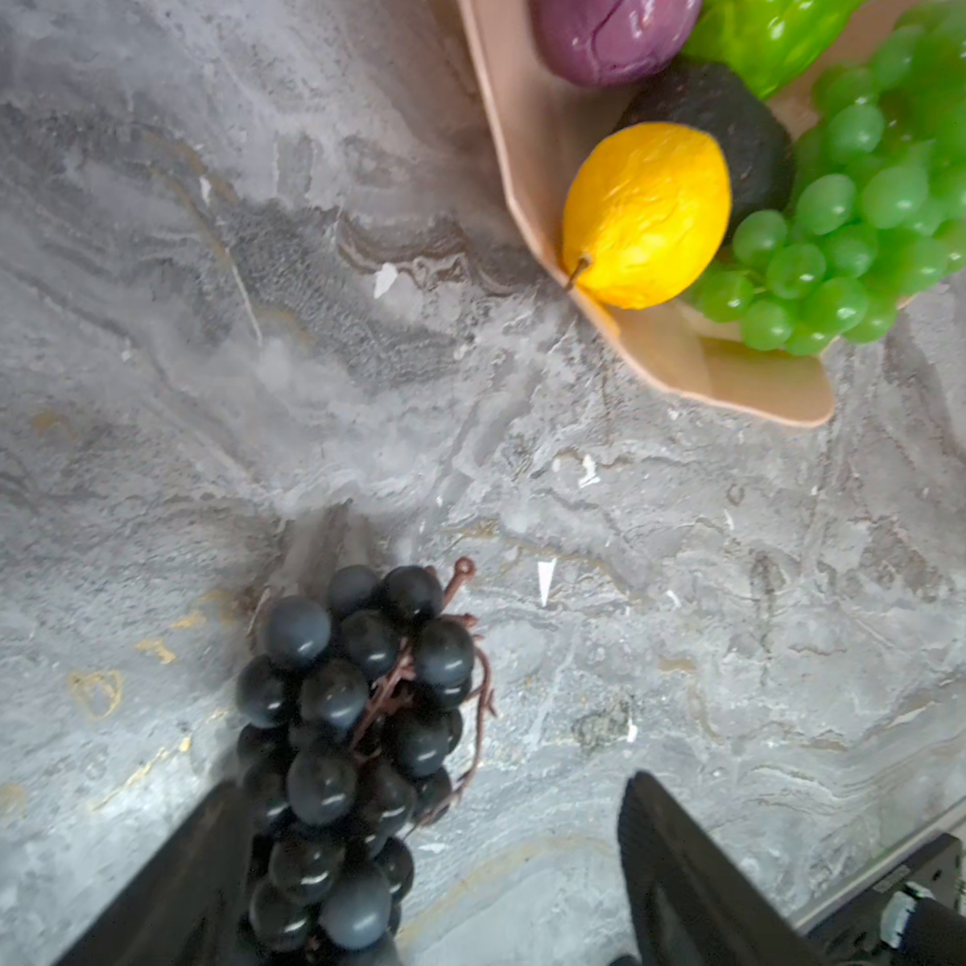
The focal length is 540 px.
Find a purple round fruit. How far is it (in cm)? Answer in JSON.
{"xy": [606, 42], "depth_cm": 18.3}
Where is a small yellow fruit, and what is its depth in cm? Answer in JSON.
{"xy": [650, 199], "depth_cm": 16.0}
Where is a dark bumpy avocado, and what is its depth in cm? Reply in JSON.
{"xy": [698, 95], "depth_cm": 18.8}
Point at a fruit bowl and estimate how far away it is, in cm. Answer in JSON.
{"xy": [553, 109], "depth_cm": 21.2}
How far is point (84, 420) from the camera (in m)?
0.157
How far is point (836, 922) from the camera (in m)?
0.361
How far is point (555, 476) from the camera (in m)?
0.236
